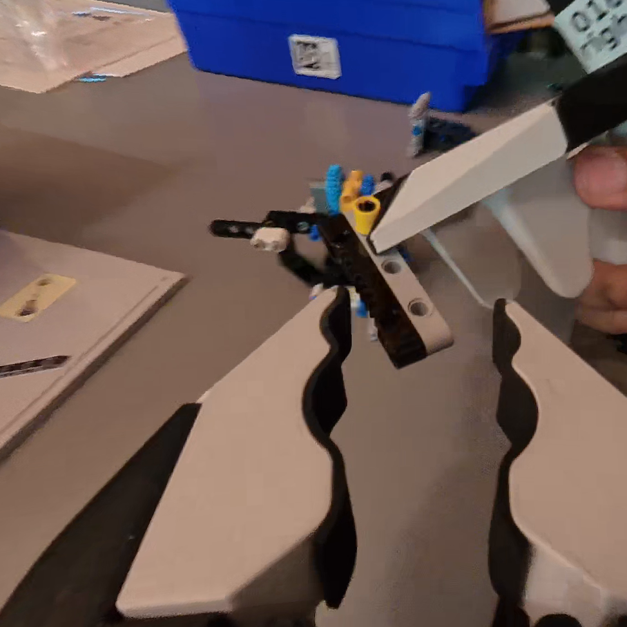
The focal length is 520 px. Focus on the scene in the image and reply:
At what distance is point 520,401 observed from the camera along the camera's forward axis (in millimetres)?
95

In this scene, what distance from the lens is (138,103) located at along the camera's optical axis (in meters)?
0.499

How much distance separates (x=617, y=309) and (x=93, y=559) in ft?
0.654

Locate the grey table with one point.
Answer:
[135, 161]

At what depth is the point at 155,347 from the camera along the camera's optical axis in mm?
272

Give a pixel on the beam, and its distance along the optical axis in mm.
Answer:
(406,292), 137 mm

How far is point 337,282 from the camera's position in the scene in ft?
0.886

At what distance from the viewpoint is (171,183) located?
39.0 centimetres

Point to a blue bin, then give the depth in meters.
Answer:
(323, 13), 0.442 meters

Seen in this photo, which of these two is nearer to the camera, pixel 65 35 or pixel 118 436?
pixel 118 436

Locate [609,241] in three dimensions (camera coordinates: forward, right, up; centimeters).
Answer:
(18.5, 11.7, 2.8)

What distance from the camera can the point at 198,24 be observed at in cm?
51.2

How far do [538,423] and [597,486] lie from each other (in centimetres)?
1.7

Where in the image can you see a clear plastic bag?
(15,27)

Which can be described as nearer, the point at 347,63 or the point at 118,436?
the point at 118,436

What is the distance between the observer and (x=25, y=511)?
0.704ft

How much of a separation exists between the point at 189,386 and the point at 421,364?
0.105 meters

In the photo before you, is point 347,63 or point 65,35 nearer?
point 347,63

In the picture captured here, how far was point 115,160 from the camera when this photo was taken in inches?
16.62

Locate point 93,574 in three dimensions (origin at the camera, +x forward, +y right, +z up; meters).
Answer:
(0.072, -0.026, -0.033)
